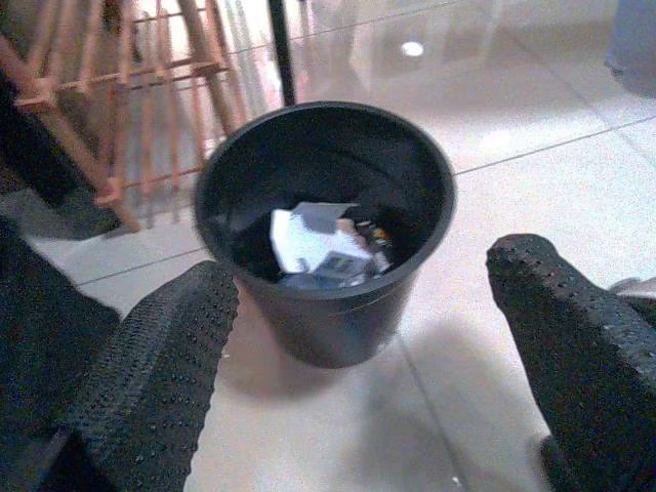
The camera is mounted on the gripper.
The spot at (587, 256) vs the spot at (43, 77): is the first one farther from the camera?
yes
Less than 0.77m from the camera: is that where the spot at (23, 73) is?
yes
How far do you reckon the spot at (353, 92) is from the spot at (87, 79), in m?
0.48
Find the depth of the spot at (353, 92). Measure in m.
0.80
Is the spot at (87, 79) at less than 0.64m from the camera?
yes
